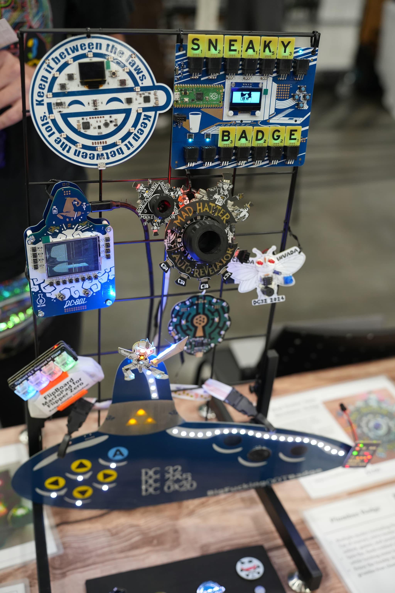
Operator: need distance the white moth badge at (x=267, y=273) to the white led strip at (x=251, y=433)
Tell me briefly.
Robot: Estimated: 17.9 centimeters.
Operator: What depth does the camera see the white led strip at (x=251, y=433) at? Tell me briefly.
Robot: It's about 86.1 centimeters away.
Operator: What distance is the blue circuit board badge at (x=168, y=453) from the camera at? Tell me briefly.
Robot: Roughly 85.0 centimeters.
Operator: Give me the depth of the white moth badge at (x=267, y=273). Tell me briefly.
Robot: Somewhere near 79.3 centimeters.
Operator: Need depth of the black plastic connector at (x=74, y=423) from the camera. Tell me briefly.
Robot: Roughly 80.4 centimeters from the viewpoint.
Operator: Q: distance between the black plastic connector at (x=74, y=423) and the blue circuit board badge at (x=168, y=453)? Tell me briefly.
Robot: They're about 10.7 centimeters apart.
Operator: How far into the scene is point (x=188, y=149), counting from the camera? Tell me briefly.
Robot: Depth: 72.1 centimeters.
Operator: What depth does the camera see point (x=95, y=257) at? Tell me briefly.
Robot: Looks like 73.2 centimeters.
